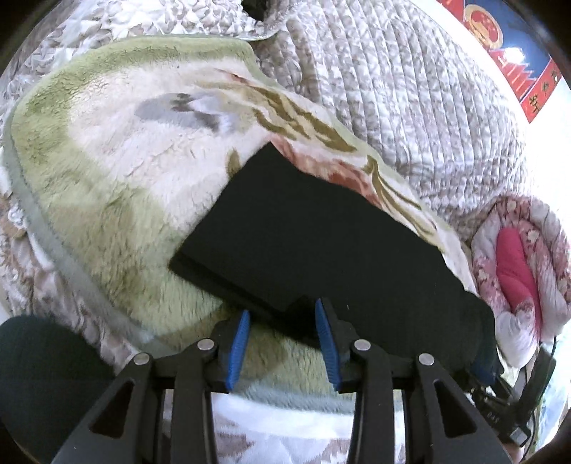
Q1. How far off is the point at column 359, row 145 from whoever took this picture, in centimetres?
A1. 40.4

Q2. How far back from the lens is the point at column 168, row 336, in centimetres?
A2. 8.4

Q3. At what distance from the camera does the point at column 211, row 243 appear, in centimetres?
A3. 11.5

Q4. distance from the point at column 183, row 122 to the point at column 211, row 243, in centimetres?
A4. 9.7

